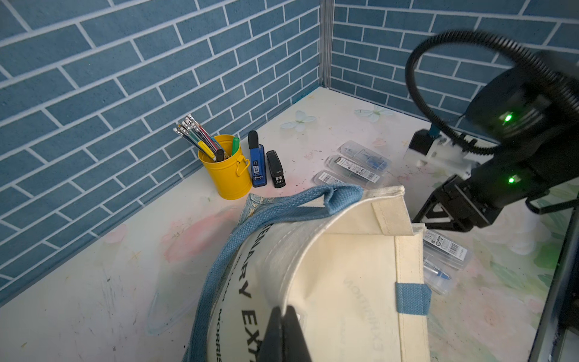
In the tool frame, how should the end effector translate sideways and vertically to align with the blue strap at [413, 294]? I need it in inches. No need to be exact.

right: 6 in, down: 4 in

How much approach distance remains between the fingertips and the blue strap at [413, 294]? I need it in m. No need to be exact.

roughly 0.09 m

